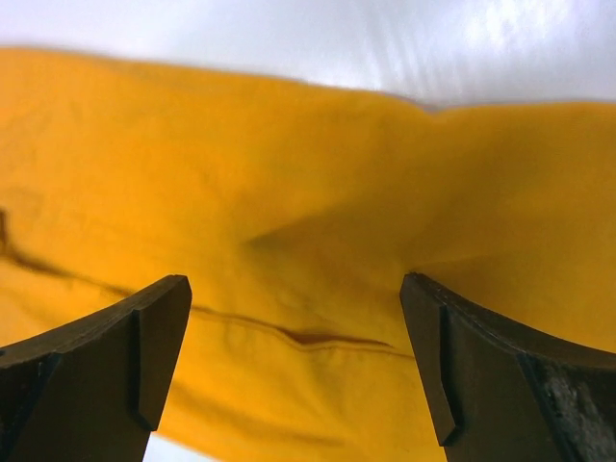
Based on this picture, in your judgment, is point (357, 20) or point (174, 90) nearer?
point (357, 20)

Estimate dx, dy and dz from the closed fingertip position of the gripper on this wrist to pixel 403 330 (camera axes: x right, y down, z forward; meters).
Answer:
(0.044, 0.020, 0.003)

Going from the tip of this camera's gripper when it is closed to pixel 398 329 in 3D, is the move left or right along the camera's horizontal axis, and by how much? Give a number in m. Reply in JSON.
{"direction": "right", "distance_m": 0.042}

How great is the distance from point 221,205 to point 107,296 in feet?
0.338

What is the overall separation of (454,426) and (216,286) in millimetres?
119

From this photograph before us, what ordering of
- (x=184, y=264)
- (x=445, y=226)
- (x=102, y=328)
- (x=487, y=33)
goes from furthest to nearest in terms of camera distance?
(x=184, y=264) > (x=445, y=226) > (x=487, y=33) > (x=102, y=328)

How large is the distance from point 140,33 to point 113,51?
0.060 ft

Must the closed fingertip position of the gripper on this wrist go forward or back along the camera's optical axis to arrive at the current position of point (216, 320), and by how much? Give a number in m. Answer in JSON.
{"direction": "forward", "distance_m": 0.037}

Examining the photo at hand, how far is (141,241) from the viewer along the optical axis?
19.1cm

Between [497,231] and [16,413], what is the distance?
137mm

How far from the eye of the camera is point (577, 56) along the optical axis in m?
0.108

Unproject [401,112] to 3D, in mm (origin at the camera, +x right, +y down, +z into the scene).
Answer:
(31, -42, 130)

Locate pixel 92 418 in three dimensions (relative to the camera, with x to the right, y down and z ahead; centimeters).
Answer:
(-4.8, 4.1, 8.2)

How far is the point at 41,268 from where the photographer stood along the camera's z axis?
0.226m

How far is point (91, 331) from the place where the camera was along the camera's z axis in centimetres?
8.8

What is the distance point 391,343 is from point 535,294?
58mm

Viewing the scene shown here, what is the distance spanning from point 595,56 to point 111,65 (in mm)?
183

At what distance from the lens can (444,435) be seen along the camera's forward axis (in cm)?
10.6

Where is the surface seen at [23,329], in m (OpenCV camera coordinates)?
(-0.195, 0.066, 0.254)

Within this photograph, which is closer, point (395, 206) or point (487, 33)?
point (487, 33)

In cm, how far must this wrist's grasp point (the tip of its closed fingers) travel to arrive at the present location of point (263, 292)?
2.8

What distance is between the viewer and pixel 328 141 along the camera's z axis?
0.140 meters

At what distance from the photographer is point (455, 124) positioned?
125mm

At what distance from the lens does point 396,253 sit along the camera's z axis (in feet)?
0.477

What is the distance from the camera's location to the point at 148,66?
0.160 meters

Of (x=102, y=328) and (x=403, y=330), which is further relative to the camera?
(x=403, y=330)

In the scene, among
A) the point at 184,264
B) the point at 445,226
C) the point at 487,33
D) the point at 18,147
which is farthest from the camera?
the point at 18,147
